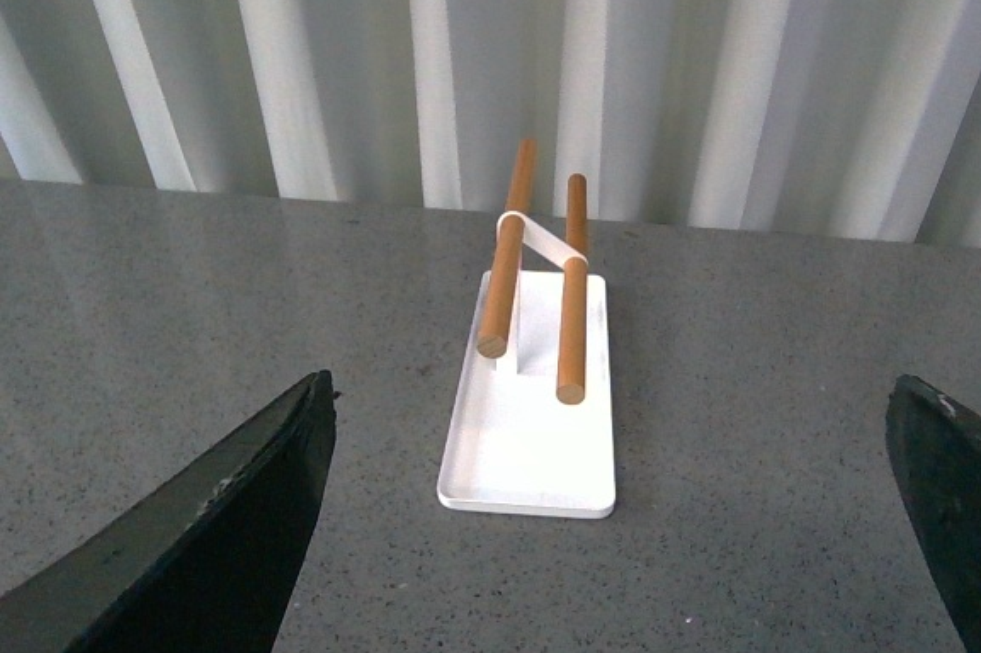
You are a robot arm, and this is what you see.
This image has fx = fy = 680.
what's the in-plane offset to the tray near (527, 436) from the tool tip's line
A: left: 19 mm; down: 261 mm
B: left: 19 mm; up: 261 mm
A
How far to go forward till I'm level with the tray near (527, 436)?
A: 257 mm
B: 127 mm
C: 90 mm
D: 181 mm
A
